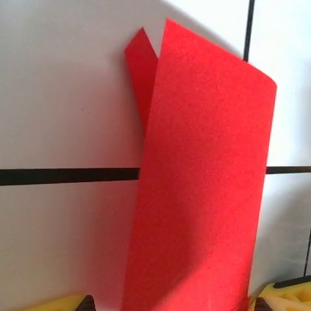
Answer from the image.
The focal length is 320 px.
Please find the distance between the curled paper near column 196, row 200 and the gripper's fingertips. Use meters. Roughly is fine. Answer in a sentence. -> The Euclidean distance from the gripper fingertips to the curled paper near column 196, row 200 is 0.03m.
